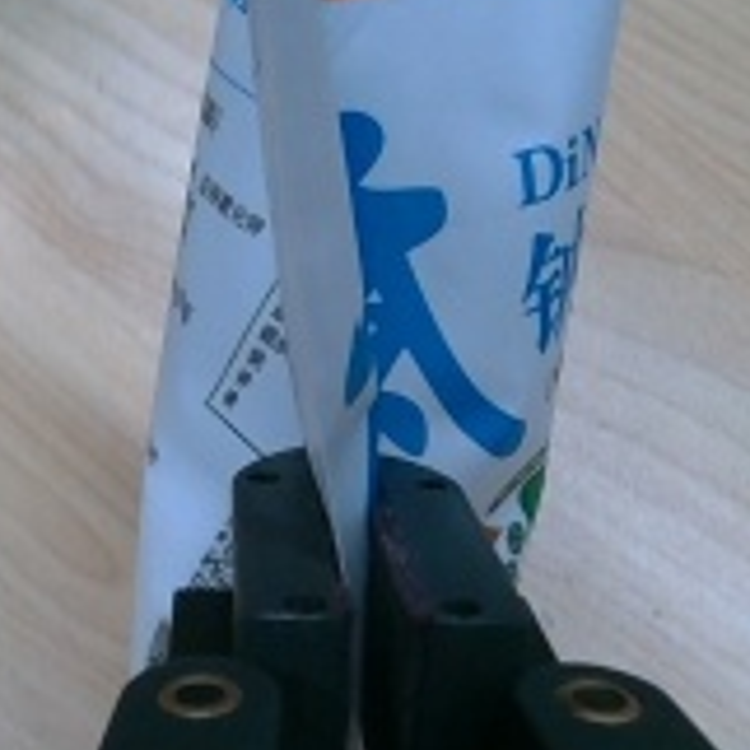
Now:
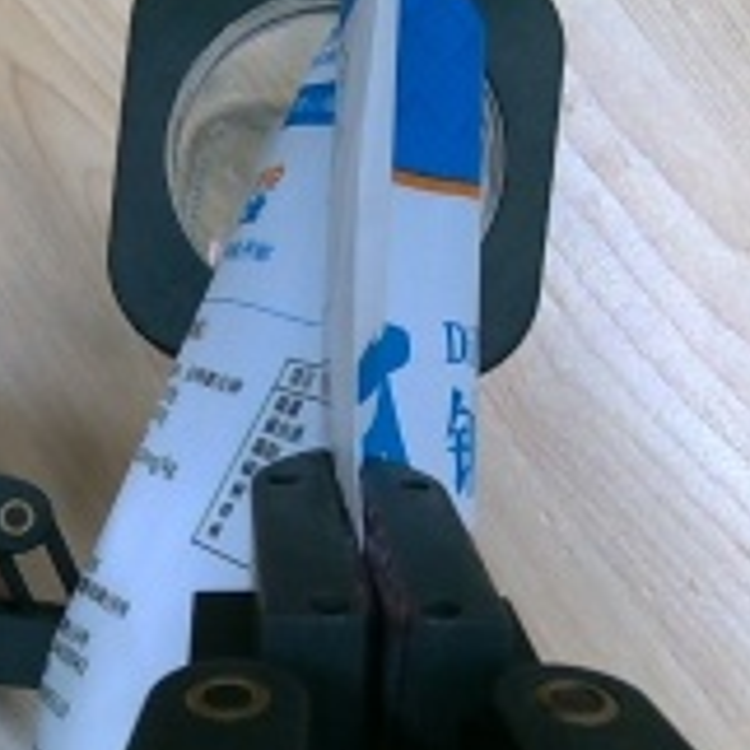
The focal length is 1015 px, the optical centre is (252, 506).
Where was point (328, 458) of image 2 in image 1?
moved
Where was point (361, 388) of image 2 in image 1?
moved
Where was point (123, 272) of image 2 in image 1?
out of view
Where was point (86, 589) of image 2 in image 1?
moved
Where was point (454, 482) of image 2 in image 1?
moved
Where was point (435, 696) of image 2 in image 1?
on the gripper
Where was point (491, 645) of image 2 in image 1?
on the gripper
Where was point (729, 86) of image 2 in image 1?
out of view
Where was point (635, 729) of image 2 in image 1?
on the gripper
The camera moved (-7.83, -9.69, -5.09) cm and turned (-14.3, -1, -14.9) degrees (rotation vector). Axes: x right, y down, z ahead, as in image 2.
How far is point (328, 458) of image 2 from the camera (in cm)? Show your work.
In image 1: it moved, so can't triangulate
Depth ≈ 11.5 cm
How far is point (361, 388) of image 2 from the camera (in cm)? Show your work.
In image 1: it moved, so can't triangulate
Depth ≈ 10.9 cm
